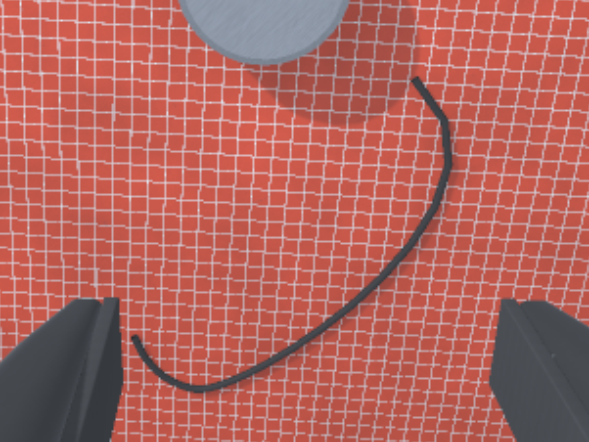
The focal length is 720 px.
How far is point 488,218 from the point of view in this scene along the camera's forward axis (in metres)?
0.424

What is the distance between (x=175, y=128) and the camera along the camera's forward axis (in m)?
0.394

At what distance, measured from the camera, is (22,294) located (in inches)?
17.23

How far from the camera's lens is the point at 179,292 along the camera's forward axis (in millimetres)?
440

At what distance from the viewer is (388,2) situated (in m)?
0.367

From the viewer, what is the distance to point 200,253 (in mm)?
429
